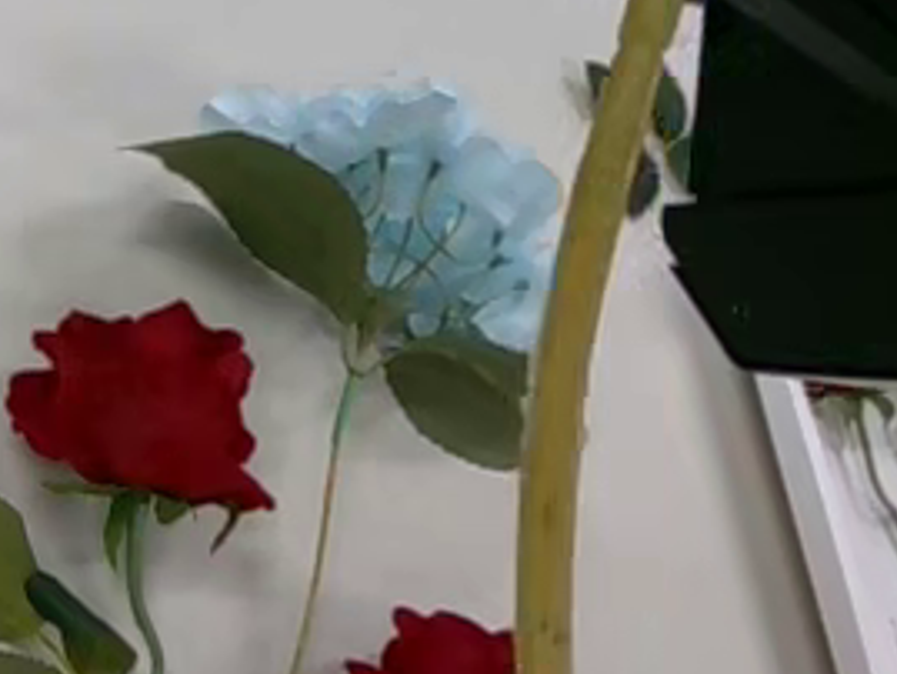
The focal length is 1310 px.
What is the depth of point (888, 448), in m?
0.785
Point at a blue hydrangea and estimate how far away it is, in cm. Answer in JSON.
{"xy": [451, 225], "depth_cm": 54.1}
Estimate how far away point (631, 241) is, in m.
0.715
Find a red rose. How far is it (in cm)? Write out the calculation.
Position in the image: (161, 405)
Endpoints: (12, 422), (238, 406)
Size in the image = sqrt((238 - 12)^2 + (422 - 406)^2) = 227 px
Actual size ≈ 7.7 cm
Depth = focal length * actual size / size in the image = 1310 * 7.7 / 227 = 44.4 cm
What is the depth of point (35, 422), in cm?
44.7
